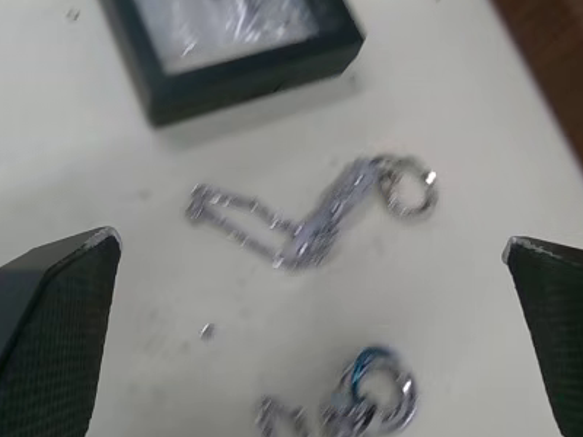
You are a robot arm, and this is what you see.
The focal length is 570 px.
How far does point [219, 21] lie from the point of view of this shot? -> 177 millimetres.
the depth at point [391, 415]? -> 150 millimetres.
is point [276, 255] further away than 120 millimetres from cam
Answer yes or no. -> Yes.
